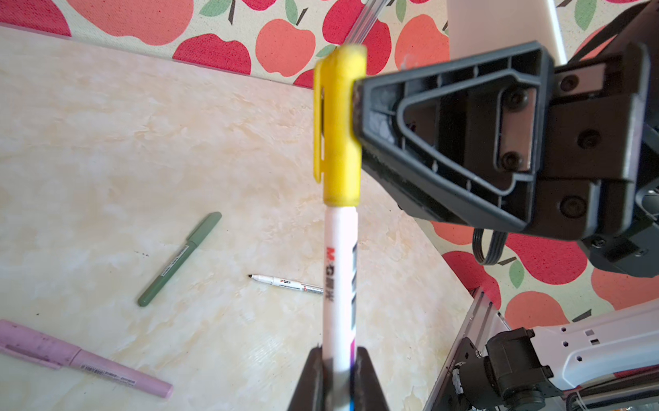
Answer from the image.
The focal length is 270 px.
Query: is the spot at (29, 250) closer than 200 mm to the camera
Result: Nope.
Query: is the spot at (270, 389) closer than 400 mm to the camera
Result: Yep.
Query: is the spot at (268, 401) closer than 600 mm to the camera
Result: Yep.
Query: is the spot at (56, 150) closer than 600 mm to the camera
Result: Yep.
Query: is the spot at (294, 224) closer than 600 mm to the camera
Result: Yep.
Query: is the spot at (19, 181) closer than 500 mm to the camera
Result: Yep.
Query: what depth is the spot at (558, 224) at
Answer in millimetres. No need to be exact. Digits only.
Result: 97
